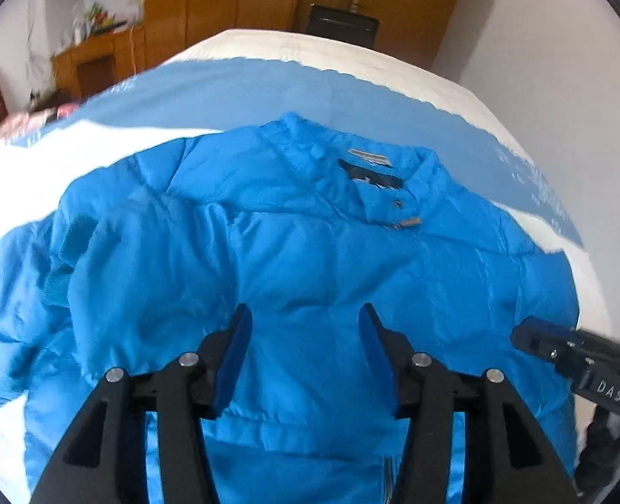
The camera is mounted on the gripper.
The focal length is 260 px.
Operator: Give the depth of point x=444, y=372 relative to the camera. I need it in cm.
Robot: Roughly 6.8 cm from the viewpoint.
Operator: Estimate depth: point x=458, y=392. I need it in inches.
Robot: About 2.5 in.
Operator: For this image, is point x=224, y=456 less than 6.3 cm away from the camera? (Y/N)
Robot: N
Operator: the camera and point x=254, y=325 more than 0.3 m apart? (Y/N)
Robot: N
